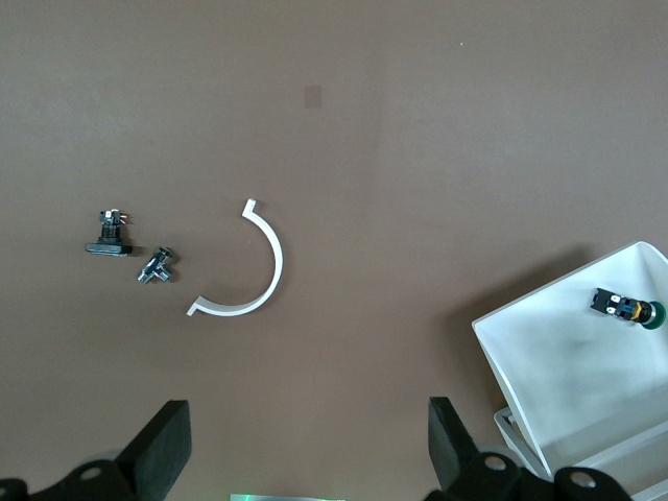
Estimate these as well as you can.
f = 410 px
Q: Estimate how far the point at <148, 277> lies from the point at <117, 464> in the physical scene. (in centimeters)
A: 52.9
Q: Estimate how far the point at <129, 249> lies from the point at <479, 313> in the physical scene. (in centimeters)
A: 53.5
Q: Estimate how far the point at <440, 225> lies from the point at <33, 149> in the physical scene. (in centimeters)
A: 59.3
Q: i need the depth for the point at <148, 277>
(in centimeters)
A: 59.4
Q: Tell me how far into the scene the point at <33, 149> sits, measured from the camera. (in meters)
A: 0.567
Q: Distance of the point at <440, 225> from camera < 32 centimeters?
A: Nope
